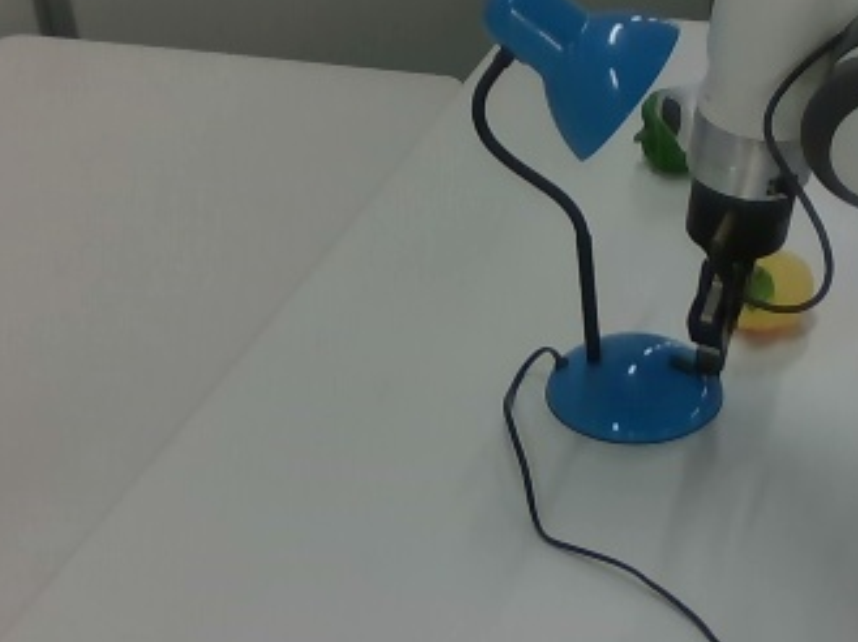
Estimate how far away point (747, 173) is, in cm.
106.7
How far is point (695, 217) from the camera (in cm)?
112.1
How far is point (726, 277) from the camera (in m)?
1.130
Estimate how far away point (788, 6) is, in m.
0.988
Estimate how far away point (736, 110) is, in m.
1.045
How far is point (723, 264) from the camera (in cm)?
112.4
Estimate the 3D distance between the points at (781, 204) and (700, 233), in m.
0.060
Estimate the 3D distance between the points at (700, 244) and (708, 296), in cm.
3.8
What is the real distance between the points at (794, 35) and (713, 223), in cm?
15.5
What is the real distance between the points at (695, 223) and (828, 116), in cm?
19.0
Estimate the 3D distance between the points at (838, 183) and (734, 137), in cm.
11.1
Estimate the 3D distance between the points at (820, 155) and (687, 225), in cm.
18.3
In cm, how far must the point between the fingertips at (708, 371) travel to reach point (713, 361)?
2.6
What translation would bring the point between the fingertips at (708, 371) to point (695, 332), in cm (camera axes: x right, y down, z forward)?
-1.9, -2.5, -8.2
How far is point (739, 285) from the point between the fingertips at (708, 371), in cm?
10.1
